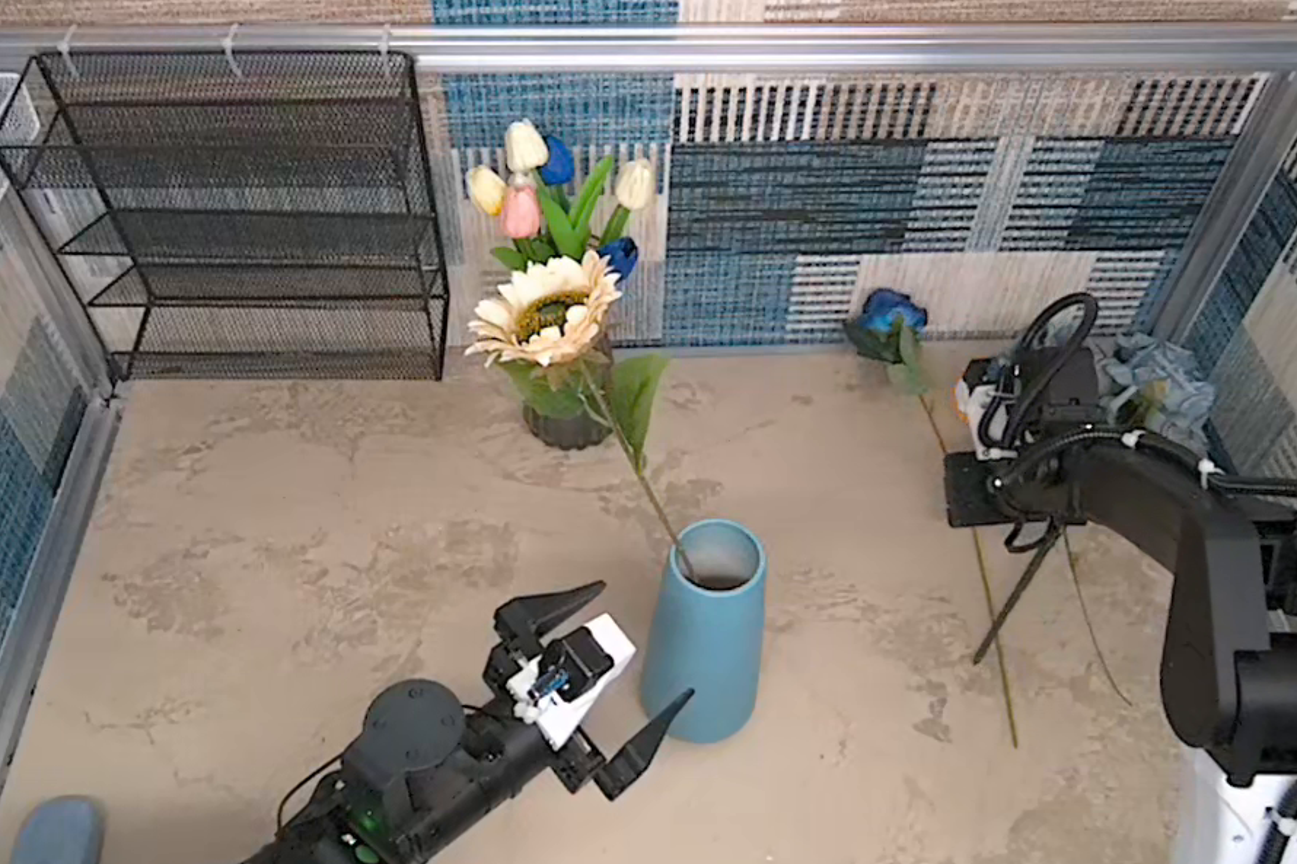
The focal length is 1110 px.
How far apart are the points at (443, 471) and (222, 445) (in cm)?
24.1
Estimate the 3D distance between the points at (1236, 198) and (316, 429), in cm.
96.9
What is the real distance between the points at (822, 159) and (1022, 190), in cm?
22.0
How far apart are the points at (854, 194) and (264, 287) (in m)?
0.63
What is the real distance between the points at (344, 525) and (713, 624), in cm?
44.2
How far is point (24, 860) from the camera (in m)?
0.85
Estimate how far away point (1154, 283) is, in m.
1.23
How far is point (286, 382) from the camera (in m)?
1.23
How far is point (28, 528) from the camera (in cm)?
112.3
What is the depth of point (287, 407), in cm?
119.6
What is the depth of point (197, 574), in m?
1.05
